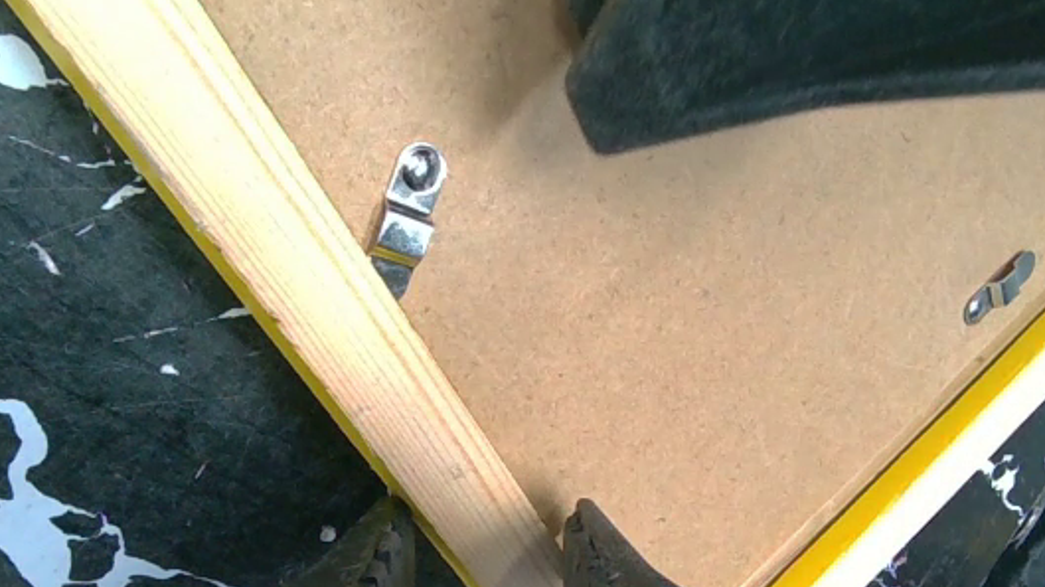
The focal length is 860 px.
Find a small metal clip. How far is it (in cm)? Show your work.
Location: (998, 293)
Opposite edges: (966, 322), (1034, 259)
Size in the image = sqrt((1034 - 966)^2 + (322 - 259)^2) = 93 px
Real size ≈ 2.2 cm
Depth = focal length * real size / size in the image = 860 * 2.2 / 93 = 20.3 cm
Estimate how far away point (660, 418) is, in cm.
16.2
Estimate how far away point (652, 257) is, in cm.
14.8
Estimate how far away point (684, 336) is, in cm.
15.8
